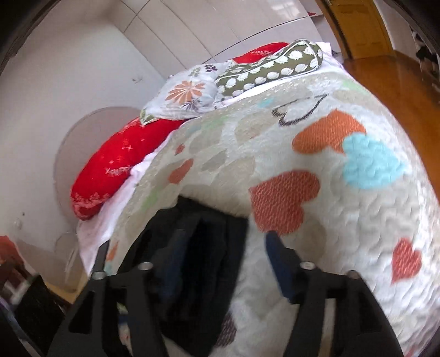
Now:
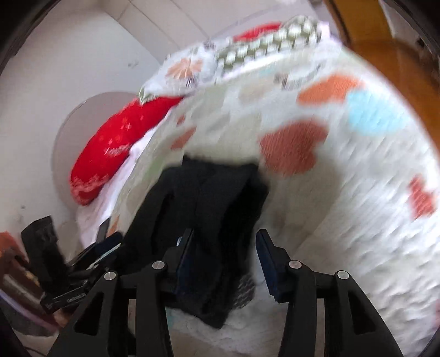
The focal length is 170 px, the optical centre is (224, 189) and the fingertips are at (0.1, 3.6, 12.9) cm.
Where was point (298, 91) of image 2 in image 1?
[295, 131]
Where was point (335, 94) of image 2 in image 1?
[332, 138]
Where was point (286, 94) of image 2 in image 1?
[283, 134]
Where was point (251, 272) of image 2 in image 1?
[232, 317]
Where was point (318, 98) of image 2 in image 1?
[314, 142]
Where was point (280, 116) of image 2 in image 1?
[274, 161]
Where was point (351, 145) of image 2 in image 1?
[342, 203]
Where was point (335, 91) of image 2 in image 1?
[332, 135]
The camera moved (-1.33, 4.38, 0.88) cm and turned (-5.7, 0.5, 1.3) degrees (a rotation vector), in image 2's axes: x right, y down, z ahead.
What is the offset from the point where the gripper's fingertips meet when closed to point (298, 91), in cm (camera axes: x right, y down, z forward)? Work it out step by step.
Same point in image 1: (295, 131)
Lens distortion: too large to triangulate
Estimated depth ≈ 22.8 cm
Right of the camera ≈ 12.4 cm
Down from the camera ≈ -16.3 cm
Offset = (right, down, depth) - fingertips = (12.4, -16.3, 22.8) - (0.1, 3.6, 12.9) = (12.3, -19.9, 9.9) cm
Between the fingers? no
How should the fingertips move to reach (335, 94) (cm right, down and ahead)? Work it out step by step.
Same point in image 1: (332, 138)
Lens distortion: too large to triangulate
Estimated depth ≈ 17.6 cm
Right of the camera ≈ 15.9 cm
Down from the camera ≈ -13.7 cm
Offset = (right, down, depth) - fingertips = (15.9, -13.7, 17.6) - (0.1, 3.6, 12.9) = (15.8, -17.3, 4.7) cm
Between the fingers? no
